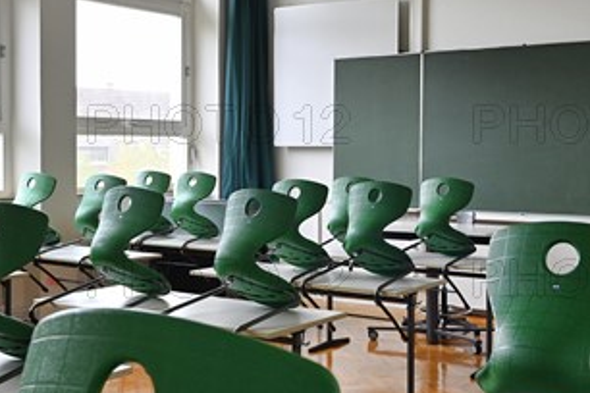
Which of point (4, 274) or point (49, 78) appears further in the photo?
point (49, 78)

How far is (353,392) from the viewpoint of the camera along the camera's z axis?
504 cm

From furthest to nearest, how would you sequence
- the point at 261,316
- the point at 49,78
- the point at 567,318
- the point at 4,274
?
the point at 49,78 → the point at 261,316 → the point at 4,274 → the point at 567,318

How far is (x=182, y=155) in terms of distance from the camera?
28.6 ft

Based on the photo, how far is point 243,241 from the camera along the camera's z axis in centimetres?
361

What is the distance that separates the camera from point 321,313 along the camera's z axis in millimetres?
3704

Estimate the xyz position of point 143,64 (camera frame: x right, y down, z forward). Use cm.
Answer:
(-139, -121, 825)

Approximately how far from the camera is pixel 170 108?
28.0 ft

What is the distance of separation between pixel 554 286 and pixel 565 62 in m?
5.70

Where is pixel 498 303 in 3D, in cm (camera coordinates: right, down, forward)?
(43, 23, 195)

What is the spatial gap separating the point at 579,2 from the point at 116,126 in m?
4.03

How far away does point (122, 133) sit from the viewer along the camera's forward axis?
7.99m

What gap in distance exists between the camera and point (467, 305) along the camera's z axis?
285 inches

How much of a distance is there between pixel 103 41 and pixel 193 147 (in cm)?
149

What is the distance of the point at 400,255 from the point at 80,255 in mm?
2074

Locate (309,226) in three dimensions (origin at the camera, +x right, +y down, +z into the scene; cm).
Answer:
(13, 28, 853)

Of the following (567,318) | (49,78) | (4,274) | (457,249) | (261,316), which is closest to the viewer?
(567,318)

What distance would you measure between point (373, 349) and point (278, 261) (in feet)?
5.82

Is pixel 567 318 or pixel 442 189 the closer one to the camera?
pixel 567 318

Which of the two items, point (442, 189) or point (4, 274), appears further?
point (442, 189)

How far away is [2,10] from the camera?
6.88 meters

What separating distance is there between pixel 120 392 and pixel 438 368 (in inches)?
77.0

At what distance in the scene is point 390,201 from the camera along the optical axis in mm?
4395
